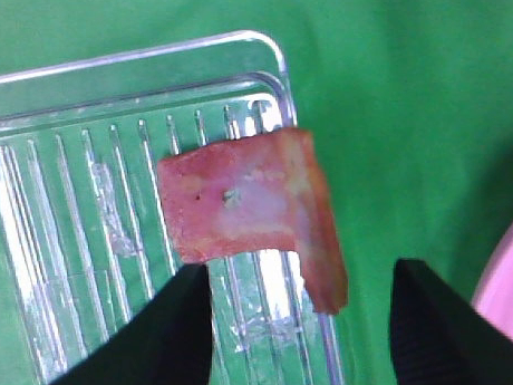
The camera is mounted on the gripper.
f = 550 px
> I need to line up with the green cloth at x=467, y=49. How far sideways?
Right: 6.0 cm
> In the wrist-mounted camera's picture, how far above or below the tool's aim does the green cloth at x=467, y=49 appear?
Up: 3.9 cm
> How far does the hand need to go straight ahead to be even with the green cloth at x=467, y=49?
8.8 cm
